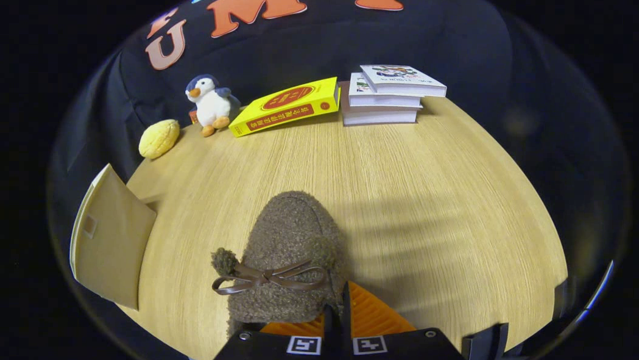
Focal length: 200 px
What's the distance to the desk at x=427, y=220 from the camera position, in cm? Number only.
Answer:
19.8
Where along the depth axis is the spot at x=329, y=67, counting from the camera, in cm? Number only.
Answer:
57.5
Estimate the depth separation of the spot at x=337, y=172 relative to the spot at x=354, y=344. (in cm) Number only.
Answer:
22.7
How far into the scene is the spot at x=244, y=210, counting from the camera, in cm? Number only.
Answer:
26.9
distance from camera to the spot at x=370, y=251, in cm? Number only.
Answer:
18.9
Estimate the camera's range to the spot at x=468, y=165. (in cm) Number only.
Answer:
24.4
